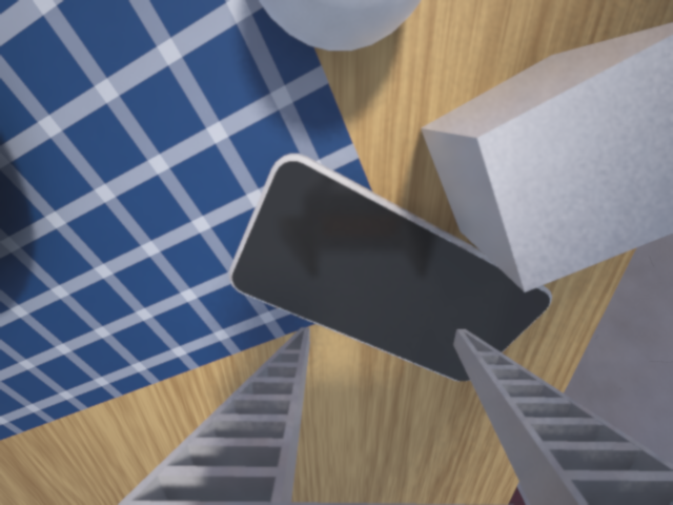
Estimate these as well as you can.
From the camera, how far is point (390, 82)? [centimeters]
It's roughly 11.1 centimeters from the lens.
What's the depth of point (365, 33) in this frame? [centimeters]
I'd say 7.5 centimeters.
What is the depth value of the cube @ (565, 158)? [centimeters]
Somewhere near 7.4 centimeters.
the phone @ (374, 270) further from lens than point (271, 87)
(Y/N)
Y
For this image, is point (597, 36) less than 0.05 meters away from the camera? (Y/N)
N
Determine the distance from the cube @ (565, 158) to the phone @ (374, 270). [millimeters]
It's about 83 millimeters.
